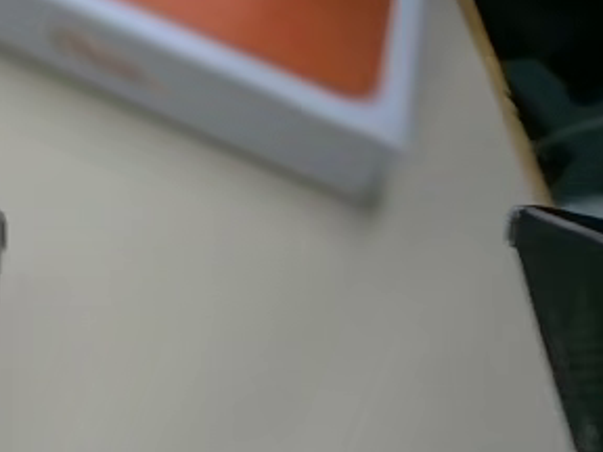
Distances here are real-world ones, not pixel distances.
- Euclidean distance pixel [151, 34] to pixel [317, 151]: 2 in
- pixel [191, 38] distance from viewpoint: 8 in
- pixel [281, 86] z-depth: 8 in
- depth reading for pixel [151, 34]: 8 in
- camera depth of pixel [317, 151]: 9 in
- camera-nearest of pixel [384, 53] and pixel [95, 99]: Pixel [95, 99]
